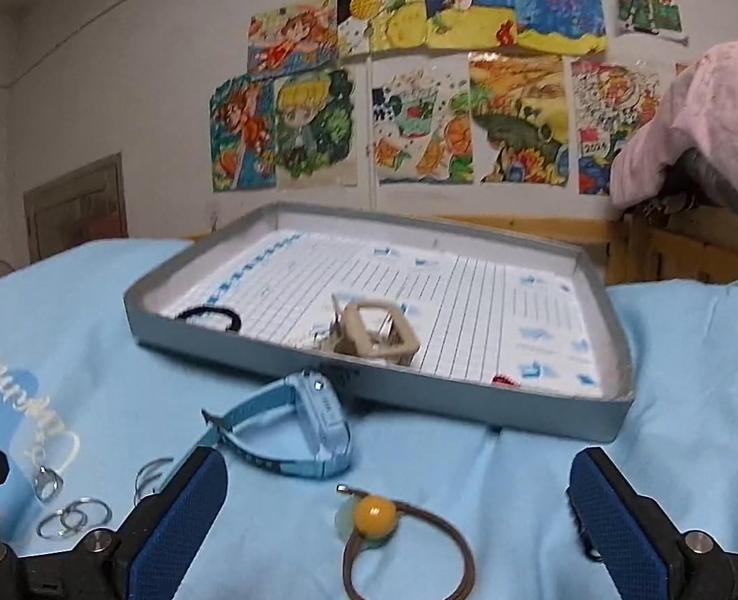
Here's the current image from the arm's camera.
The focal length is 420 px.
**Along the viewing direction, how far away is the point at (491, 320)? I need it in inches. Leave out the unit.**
12.6

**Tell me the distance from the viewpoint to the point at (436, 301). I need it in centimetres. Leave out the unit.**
34.3

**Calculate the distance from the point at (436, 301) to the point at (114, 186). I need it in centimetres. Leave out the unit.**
161.4

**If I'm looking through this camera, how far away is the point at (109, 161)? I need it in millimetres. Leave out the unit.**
1422

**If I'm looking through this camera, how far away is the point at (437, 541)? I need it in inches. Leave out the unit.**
6.0

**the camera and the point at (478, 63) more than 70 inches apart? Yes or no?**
No.

